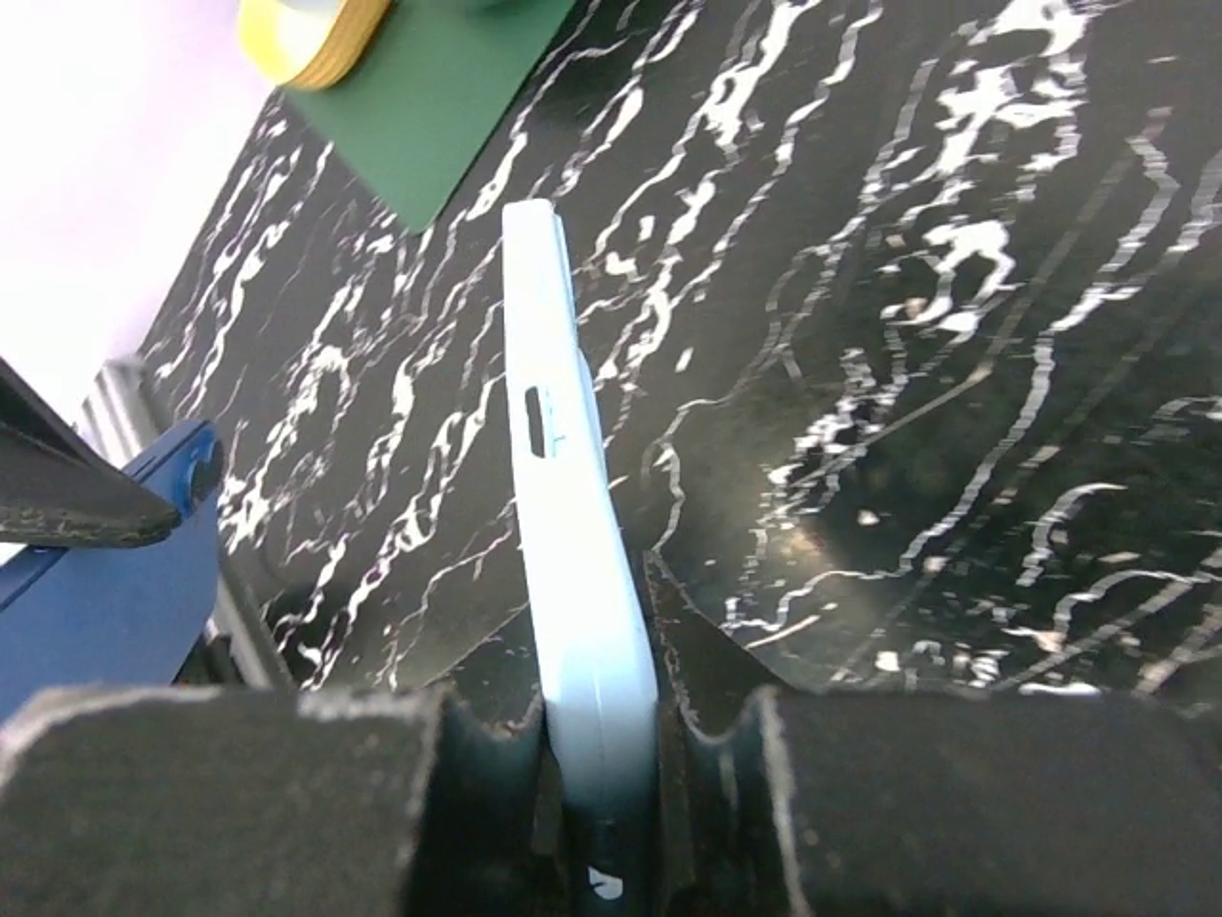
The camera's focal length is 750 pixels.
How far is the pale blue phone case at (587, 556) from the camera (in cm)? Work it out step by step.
True size ≈ 1.2 cm
Edge pixels: (525, 566), (625, 551)
Size in pixels = √((625 - 525)² + (566 - 551)²) = 101 px
Depth = focal length × true size / size in pixels = 750 × 1.2 / 101 = 8.9 cm
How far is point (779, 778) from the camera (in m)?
0.033
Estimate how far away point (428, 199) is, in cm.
43.3
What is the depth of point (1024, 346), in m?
0.242
